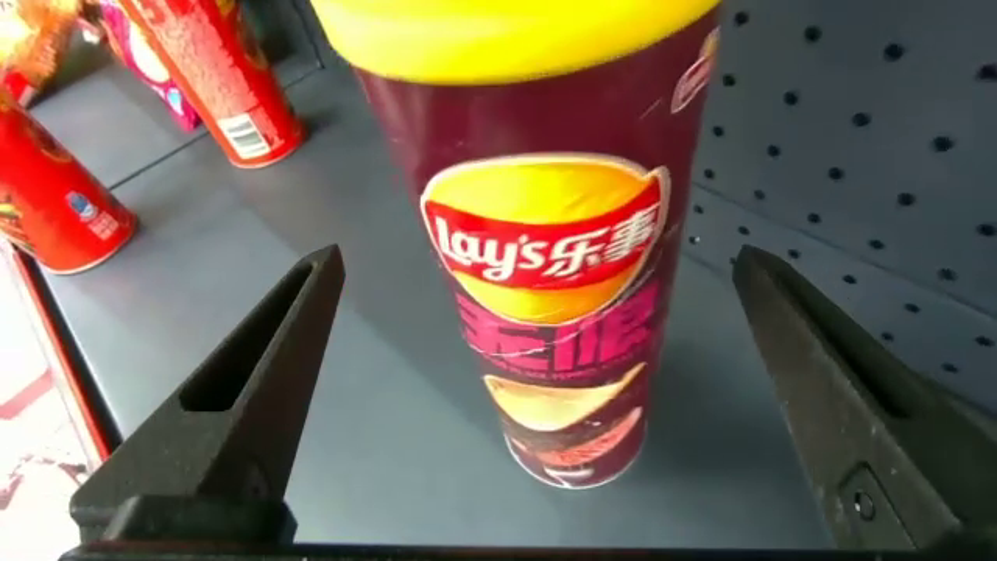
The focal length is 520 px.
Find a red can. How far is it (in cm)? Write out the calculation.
Pixel: (203, 41)
Edge pixels: (184, 92), (255, 42)
Size in the image = √((255 - 184)² + (92 - 42)²) = 87 px
True size ≈ 6.0 cm
Depth = focal length · true size / size in the image = 520 · 6.0 / 87 = 35.9 cm
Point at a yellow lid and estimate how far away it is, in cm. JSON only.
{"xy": [430, 41], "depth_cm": 6.6}
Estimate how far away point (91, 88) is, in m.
0.549
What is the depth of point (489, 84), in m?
0.068
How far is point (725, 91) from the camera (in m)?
0.211
